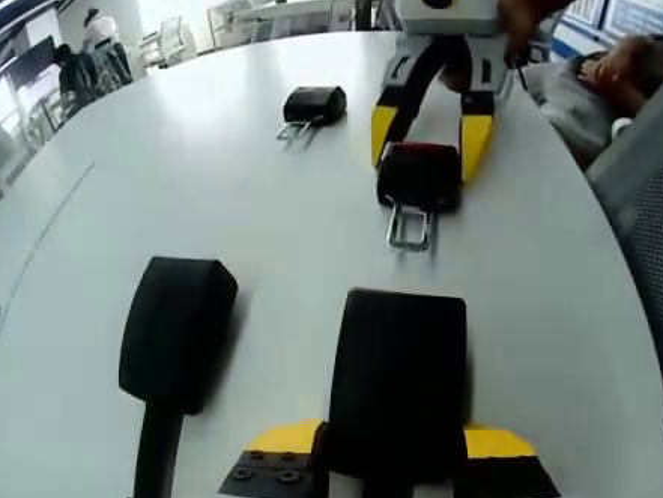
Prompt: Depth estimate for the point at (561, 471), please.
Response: The depth is 8.4 centimetres.

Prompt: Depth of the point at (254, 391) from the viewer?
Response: About 13.4 centimetres from the camera.

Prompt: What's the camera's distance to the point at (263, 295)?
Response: Approximately 16.6 centimetres.

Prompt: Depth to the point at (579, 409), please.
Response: I'd say 10.0 centimetres.

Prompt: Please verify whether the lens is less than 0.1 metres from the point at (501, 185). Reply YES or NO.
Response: NO

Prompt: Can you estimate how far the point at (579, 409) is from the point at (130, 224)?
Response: They're about 32.7 centimetres apart.

